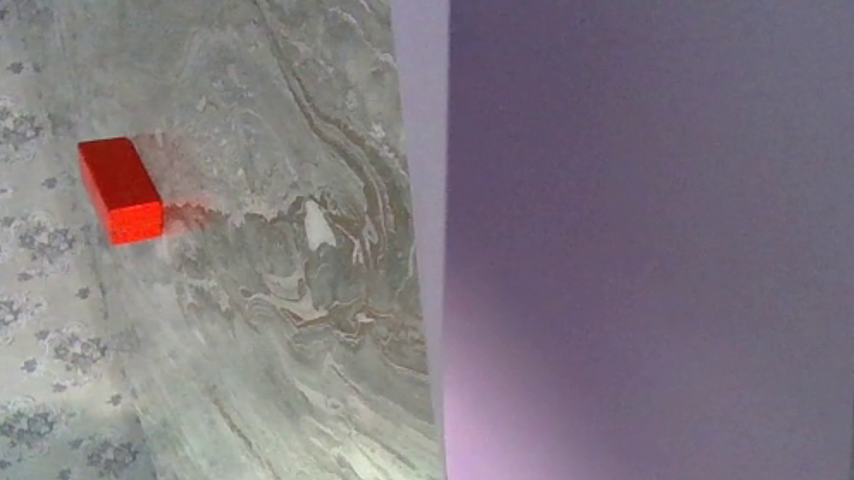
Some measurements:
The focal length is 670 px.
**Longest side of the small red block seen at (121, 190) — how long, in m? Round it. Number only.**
0.07

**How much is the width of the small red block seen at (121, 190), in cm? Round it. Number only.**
3

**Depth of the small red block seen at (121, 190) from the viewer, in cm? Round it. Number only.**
38

